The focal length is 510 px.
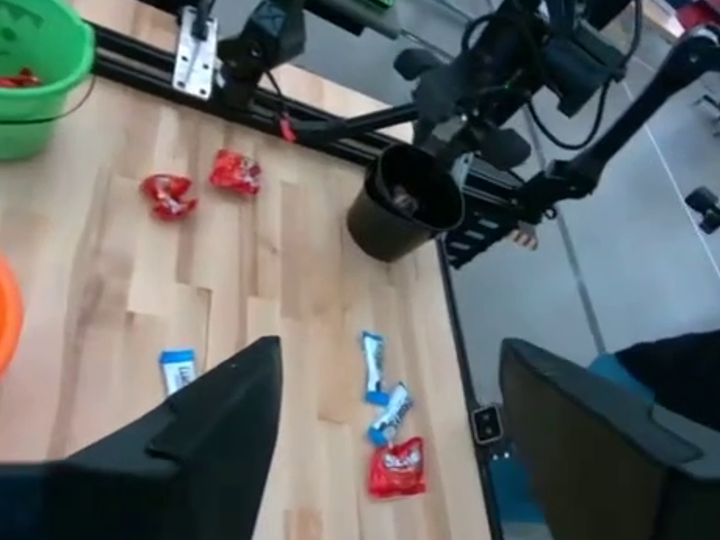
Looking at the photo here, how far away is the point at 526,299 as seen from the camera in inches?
91.56

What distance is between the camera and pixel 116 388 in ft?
1.571

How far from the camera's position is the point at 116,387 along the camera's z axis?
480 mm

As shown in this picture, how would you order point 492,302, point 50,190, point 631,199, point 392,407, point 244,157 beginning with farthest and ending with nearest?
point 631,199 > point 492,302 > point 244,157 > point 392,407 > point 50,190

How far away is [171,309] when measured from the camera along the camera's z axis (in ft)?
1.793

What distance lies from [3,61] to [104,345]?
1.090 feet

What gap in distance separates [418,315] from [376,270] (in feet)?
0.295

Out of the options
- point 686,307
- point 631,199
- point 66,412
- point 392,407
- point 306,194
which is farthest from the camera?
point 631,199

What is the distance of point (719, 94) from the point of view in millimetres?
5045

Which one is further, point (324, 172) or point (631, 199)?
point (631, 199)

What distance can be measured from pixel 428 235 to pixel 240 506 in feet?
2.088

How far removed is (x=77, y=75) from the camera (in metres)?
0.465

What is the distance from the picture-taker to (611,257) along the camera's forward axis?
2.931 metres

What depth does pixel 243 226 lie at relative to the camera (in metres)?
0.651

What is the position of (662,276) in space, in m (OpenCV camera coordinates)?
(1.873, 0.039, 3.165)

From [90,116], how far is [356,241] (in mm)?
380

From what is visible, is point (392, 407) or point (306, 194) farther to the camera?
point (306, 194)

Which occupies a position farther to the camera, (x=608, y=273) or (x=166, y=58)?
(x=608, y=273)

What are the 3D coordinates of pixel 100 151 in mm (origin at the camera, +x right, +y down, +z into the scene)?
(-309, -142, 594)

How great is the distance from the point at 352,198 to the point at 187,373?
15.23 inches

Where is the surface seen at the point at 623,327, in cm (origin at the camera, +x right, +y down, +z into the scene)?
(135.9, 29.9, 263.5)

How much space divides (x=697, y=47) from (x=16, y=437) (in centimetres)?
94.0

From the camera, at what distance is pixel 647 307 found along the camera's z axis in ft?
9.393
